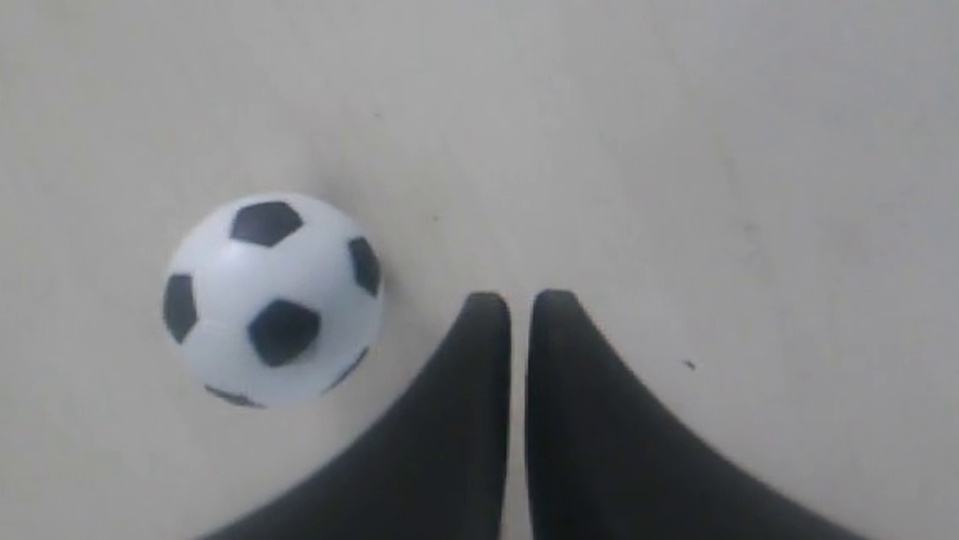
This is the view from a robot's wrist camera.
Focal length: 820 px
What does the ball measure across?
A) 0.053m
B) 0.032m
B)
